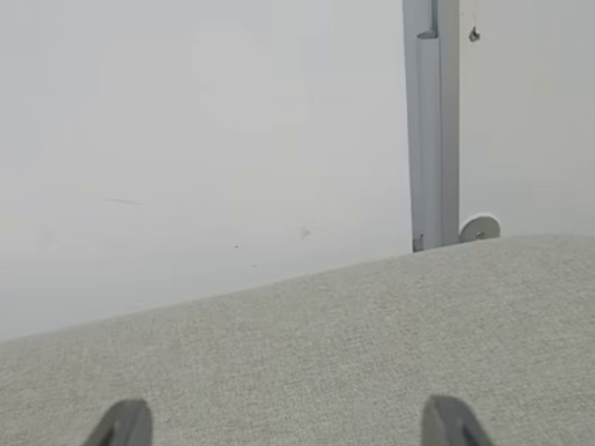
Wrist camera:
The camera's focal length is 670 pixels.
**How far away from the viewer does point (x=507, y=20) sit? Tell me briefly.**
I'd say 630 millimetres.

**Estimate the distance from the camera to point (x=395, y=31). Tell me briefly.**
The camera is 557 millimetres from point (x=395, y=31).

**Let me know the depth of point (x=296, y=11). Tell me briefly.**
Looks like 533 millimetres.

**Tell me the distance between the camera and point (x=164, y=361). Tell me briefly.**
Its depth is about 385 millimetres.

